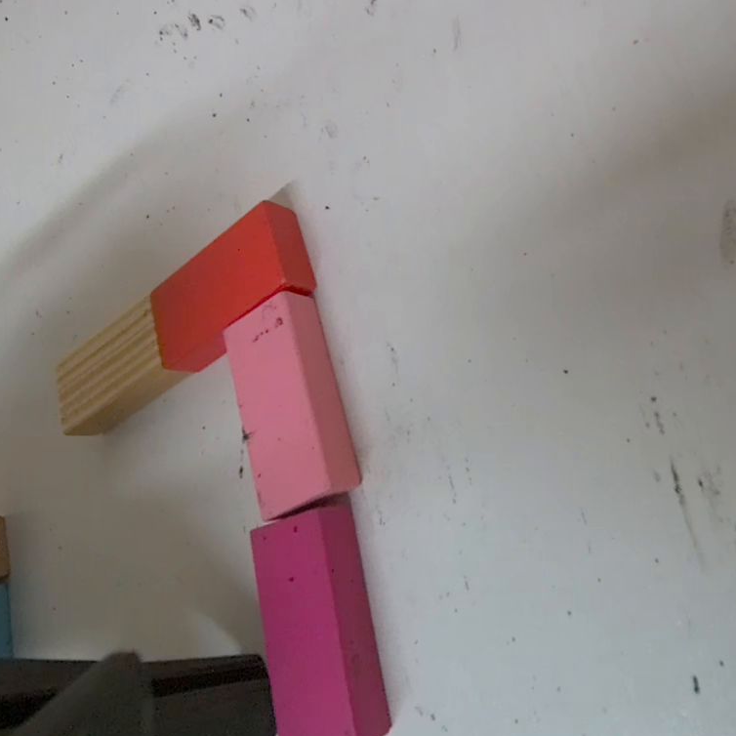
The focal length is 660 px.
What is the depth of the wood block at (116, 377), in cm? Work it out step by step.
Actual span ≈ 3.1 cm
Opposite edges: (90, 339), (139, 410)
Span in pixels = √((139 - 90)² + (410 - 339)²) = 86 px
Distance = focal length × actual span / span in pixels = 660 × 3.1 / 86 = 23.8 cm
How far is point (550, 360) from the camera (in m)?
0.184
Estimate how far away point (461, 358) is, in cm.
19.7
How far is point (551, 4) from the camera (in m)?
0.199
